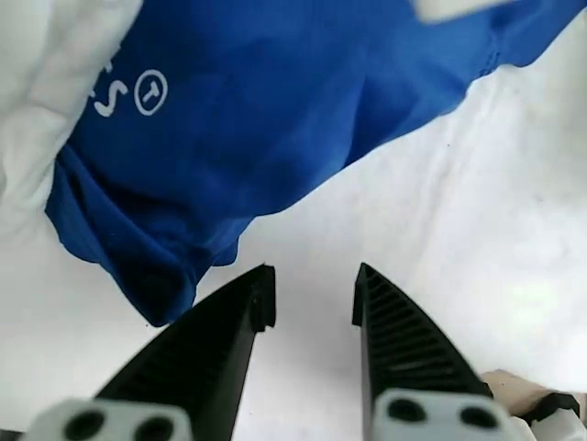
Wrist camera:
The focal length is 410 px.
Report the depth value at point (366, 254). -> 19.2 centimeters
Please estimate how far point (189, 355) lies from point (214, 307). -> 2.0 centimeters
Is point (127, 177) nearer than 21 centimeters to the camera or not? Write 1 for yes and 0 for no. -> 1
